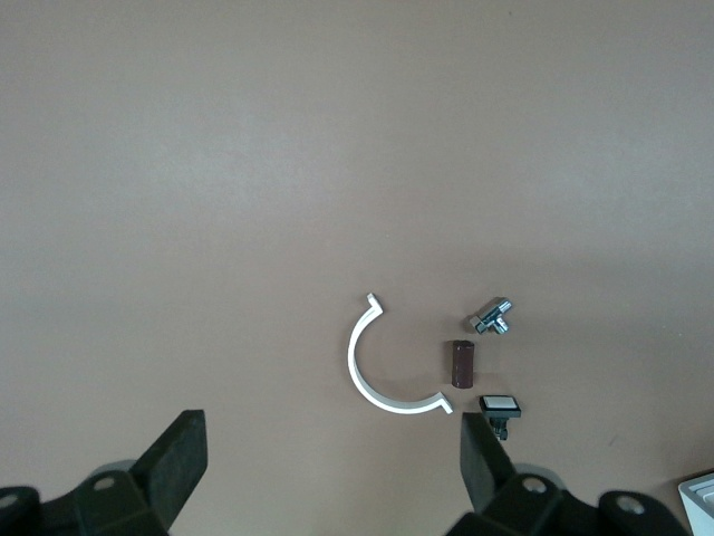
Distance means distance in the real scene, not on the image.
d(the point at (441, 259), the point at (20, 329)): 618 mm
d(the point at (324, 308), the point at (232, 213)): 181 mm
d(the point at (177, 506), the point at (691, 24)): 723 mm
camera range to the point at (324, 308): 607 mm
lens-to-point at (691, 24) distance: 534 mm
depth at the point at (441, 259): 590 mm
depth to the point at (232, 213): 591 mm
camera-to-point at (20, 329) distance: 629 mm
